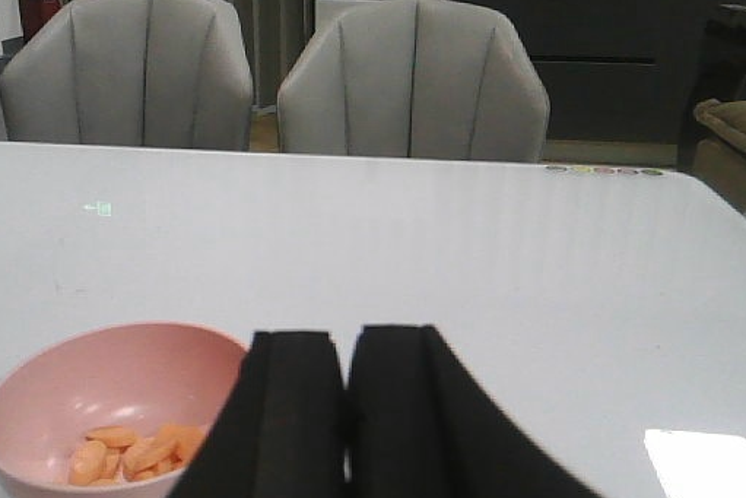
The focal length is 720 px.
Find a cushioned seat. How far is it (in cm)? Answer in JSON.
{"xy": [143, 64], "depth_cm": 143.2}
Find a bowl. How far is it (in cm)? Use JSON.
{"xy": [143, 377], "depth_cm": 41.4}
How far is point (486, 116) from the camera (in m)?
1.279
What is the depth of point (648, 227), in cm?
72.3
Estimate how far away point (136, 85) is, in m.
1.430
